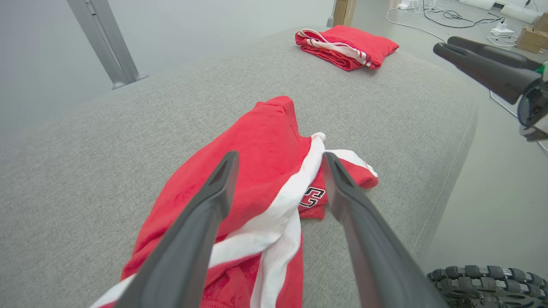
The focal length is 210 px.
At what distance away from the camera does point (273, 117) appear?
223mm

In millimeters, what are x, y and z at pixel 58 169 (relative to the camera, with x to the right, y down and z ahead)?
(-243, 26, 223)

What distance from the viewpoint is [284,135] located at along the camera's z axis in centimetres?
21.2

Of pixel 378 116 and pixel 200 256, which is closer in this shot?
pixel 200 256

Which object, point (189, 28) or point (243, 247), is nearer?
point (243, 247)

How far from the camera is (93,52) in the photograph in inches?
20.06

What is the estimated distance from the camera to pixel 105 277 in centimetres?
16.0

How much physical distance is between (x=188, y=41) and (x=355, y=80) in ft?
1.818

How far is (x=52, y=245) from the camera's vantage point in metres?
0.171

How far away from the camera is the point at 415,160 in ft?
0.910

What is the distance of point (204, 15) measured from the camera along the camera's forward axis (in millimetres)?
648

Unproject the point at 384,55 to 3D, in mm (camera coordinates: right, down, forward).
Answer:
(232, -191, 432)

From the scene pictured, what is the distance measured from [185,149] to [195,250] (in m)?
0.204

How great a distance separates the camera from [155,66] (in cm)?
63.7

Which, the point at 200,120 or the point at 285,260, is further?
the point at 200,120

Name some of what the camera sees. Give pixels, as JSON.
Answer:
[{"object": "smooth grey floor", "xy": [492, 205]}]

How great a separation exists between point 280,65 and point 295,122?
20.3 cm

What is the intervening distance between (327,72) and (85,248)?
16.22 inches
